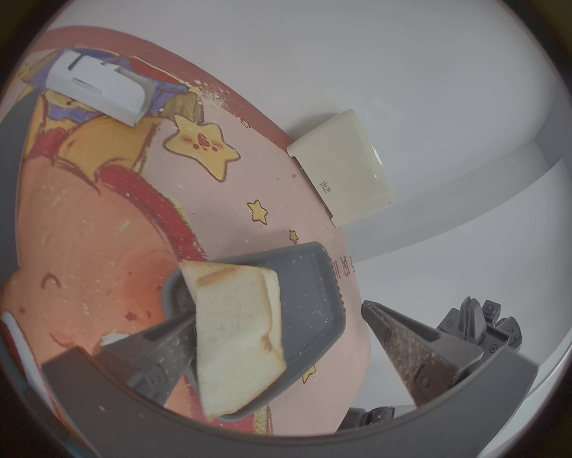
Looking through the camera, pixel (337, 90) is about 25.1 cm away.
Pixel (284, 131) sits 30.7 cm from the camera.
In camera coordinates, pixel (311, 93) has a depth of 24.8 cm.
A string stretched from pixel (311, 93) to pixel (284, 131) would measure 10.1 cm.
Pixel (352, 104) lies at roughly 28.1 cm from the camera.
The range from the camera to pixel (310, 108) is 27.5 cm.
